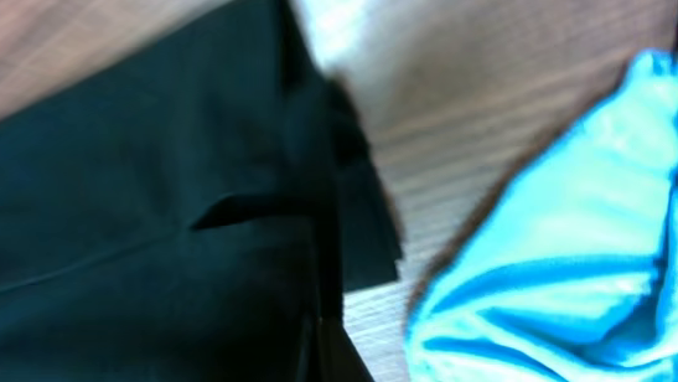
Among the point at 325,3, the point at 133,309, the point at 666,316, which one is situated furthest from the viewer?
the point at 133,309

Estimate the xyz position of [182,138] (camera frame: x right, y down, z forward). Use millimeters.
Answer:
(-79, -27, 197)

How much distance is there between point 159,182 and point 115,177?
0.083ft

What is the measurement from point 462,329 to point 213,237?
0.143 meters

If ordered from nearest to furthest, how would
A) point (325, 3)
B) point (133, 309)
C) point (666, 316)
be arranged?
point (325, 3), point (666, 316), point (133, 309)

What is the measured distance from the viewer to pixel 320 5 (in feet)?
0.555

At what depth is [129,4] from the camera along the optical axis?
0.175 m

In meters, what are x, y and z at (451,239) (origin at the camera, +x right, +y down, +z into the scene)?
(0.056, 0.025, 0.207)

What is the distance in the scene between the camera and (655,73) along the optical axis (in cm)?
16.3

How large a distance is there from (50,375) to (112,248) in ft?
0.393

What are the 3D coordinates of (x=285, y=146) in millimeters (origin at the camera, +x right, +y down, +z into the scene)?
(-26, -21, 193)

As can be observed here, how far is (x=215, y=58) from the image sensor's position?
18.1cm

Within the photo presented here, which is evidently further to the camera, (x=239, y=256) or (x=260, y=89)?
(x=239, y=256)

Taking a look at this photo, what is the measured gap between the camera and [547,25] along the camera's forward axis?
0.165m

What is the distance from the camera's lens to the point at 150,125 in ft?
0.647

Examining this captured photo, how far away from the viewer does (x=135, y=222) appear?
0.717 feet

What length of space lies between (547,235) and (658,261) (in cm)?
5.1

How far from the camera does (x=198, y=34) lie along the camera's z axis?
0.581 feet

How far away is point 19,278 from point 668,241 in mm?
355

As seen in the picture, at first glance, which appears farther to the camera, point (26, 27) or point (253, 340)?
point (253, 340)

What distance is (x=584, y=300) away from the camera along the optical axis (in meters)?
0.210

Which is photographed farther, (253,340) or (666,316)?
(253,340)

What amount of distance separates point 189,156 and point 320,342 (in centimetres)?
15.1
